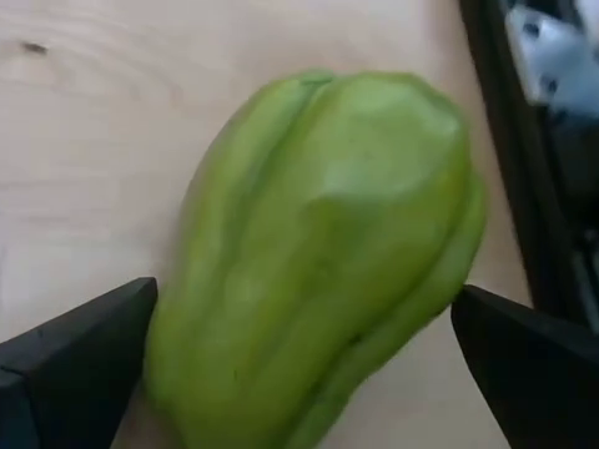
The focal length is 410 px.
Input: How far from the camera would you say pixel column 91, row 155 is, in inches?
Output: Roughly 4.7 in
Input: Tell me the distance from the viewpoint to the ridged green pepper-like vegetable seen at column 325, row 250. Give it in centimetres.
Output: Roughly 8.4 cm
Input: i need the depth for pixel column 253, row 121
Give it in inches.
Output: Roughly 3.8 in
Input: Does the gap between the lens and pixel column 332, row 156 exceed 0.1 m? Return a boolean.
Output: False
